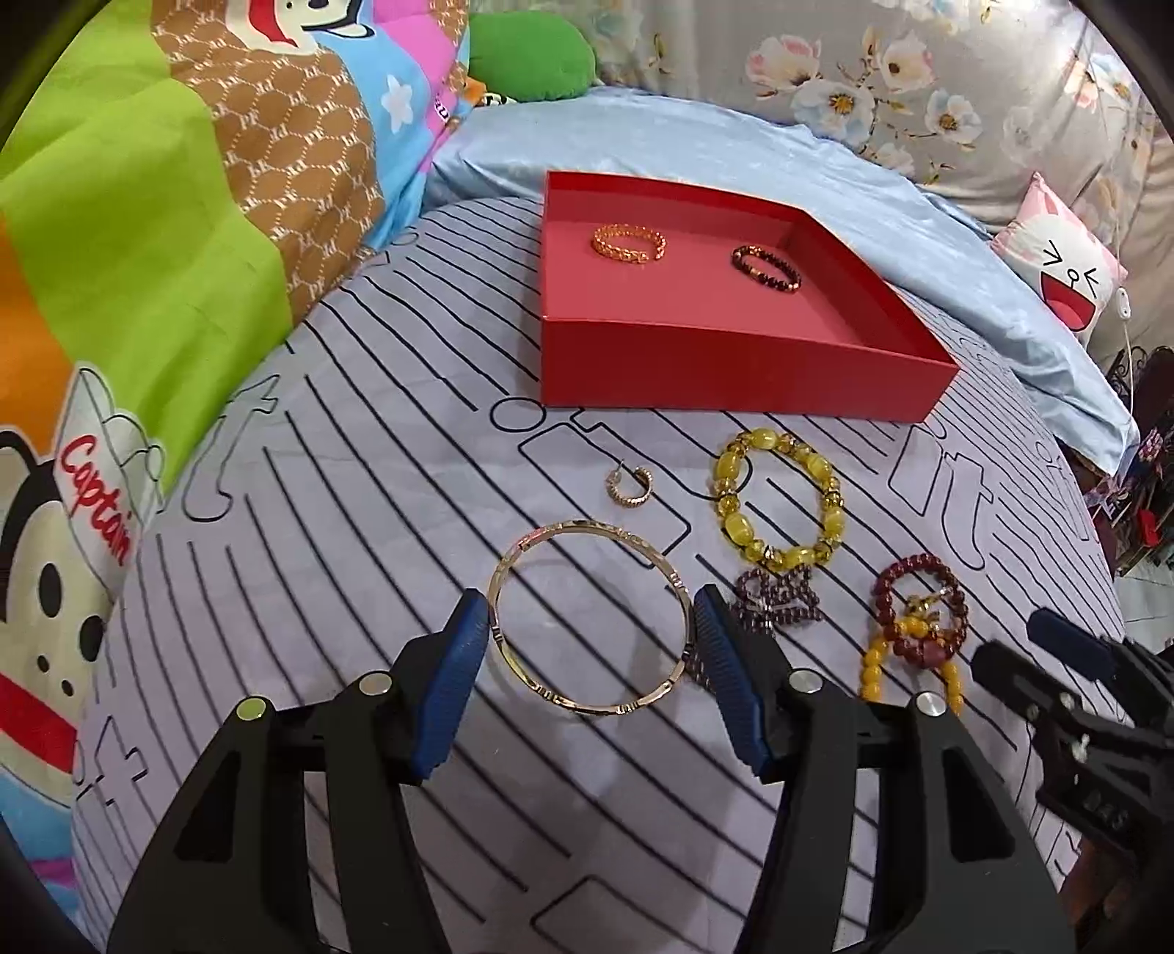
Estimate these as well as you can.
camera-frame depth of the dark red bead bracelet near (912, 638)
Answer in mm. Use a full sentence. The distance from the camera to the dark red bead bracelet near (912, 638) is 150 mm.
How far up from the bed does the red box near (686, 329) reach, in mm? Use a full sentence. As it sits, the red box near (686, 329) is 51 mm tall.
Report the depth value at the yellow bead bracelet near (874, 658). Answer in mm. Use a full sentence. From the viewpoint of this photo, the yellow bead bracelet near (874, 658) is 141 mm away.
